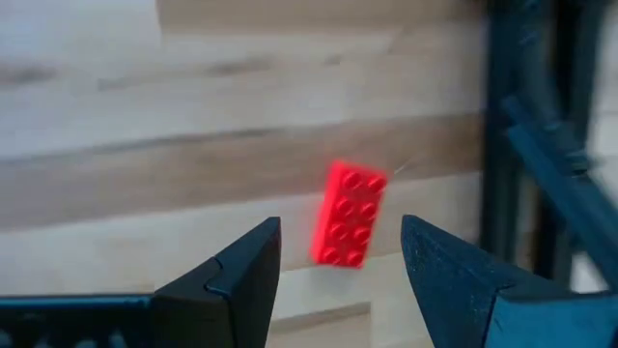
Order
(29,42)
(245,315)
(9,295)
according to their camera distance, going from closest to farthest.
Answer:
(245,315) → (29,42) → (9,295)

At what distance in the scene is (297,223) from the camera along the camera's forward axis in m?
0.213

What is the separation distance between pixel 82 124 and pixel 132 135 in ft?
0.085

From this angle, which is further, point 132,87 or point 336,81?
point 336,81

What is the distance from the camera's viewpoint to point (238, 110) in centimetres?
19.0

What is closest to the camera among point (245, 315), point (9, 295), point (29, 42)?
point (245, 315)

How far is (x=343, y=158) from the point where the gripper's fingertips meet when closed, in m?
0.106

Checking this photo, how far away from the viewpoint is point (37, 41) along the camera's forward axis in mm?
161

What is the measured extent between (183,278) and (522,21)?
0.239m

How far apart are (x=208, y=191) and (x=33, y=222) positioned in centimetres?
9.7

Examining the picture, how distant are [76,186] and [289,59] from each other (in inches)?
5.67

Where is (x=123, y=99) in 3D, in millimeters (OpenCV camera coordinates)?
(-109, -42, 175)

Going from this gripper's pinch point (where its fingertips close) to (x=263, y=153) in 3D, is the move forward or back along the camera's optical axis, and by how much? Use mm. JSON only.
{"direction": "forward", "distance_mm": 90}

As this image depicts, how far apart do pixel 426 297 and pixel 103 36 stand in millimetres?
198

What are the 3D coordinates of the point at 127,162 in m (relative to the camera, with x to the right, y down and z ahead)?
(-0.110, -0.007, 0.182)

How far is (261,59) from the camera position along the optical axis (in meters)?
0.187

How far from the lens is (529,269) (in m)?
0.251

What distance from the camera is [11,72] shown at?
16.2 centimetres

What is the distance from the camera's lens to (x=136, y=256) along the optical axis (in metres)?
0.194

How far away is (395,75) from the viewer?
0.208 meters

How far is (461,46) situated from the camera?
0.703 ft

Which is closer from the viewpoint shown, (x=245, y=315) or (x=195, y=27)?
(x=245, y=315)

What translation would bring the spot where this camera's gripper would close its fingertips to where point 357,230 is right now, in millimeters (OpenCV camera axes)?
(16, 17, 92)

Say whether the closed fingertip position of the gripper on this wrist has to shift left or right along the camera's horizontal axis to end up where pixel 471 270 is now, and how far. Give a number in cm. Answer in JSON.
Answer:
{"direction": "right", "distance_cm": 2.3}

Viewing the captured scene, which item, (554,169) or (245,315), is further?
(554,169)

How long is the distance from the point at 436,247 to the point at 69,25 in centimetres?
20.5

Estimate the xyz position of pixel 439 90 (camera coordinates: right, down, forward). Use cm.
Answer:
(8.6, -5.8, 21.7)
